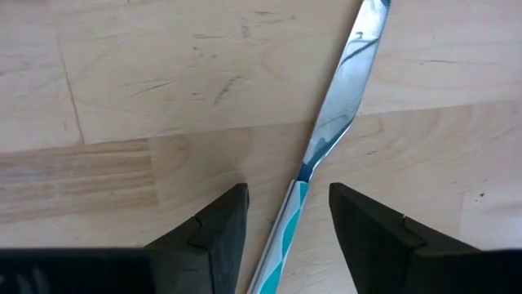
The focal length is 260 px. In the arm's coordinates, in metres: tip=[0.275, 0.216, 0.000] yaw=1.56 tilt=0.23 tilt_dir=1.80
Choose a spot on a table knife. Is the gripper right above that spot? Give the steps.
Table knife: pixel (327, 134)
Spot straight below the gripper: (282, 186)
Gap right in the image ≈ 0.020 m
Gap up in the image ≈ 0.022 m
Image right, in the arm's axes = (cos(yaw), sin(yaw)) = (cos(1.56), sin(1.56)) = (0.011, 1.000)
Image up, in the arm's axes = (-sin(yaw), cos(yaw)) = (-1.000, 0.011)
Move = gap right * image right + gap up * image up = 0.020 * (0.011, 1.000) + 0.022 * (-1.000, 0.011) = (-0.022, 0.020) m
Target = tip + move = (0.275, 0.216) + (-0.022, 0.020) = (0.253, 0.236) m
Length of the move = sqrt((-0.022)^2 + 0.020^2) = 0.030 m
Lined up (within 0.02 m)? 0.030 >= 0.02, so no
